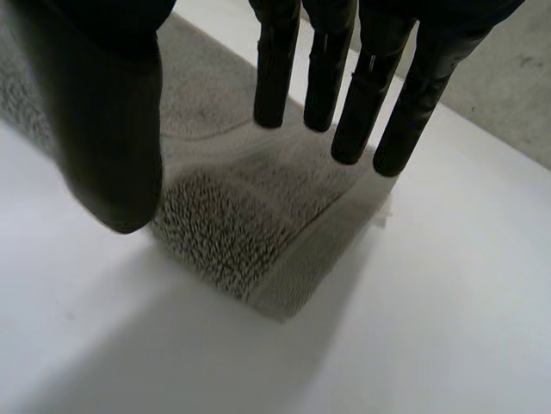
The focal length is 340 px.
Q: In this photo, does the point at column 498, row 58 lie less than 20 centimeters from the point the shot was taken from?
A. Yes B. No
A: B. No
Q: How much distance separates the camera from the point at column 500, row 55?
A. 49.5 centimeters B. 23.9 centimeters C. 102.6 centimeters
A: A. 49.5 centimeters
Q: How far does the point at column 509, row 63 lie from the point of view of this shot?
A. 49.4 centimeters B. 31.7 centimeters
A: A. 49.4 centimeters
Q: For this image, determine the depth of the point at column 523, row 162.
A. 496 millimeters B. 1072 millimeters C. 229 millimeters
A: A. 496 millimeters
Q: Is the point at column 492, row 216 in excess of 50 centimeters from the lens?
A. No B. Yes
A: A. No
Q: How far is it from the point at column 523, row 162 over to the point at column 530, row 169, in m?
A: 0.015 meters.
